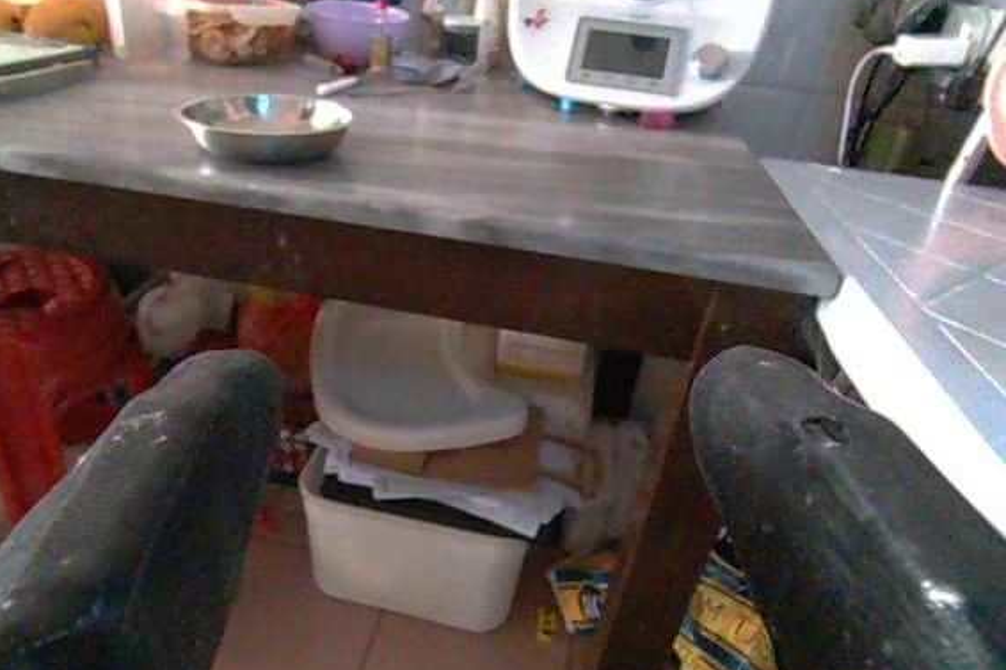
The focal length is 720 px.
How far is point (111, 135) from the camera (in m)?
0.56
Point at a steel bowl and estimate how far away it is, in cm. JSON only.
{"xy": [249, 135], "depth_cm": 49.5}
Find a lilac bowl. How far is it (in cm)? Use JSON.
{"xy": [343, 25], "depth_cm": 88.5}
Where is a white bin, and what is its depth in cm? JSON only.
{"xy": [439, 573], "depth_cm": 93.5}
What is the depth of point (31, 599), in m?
0.06
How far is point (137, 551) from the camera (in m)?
0.06
